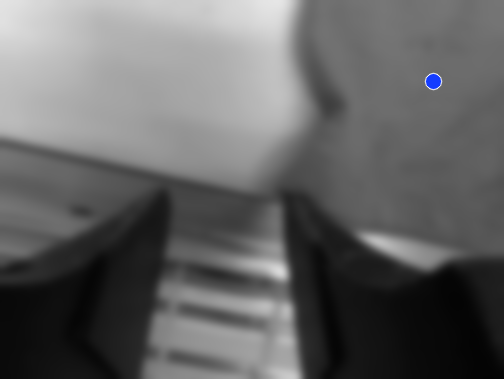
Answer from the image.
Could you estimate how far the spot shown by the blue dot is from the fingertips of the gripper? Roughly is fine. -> Roughly 9 centimetres
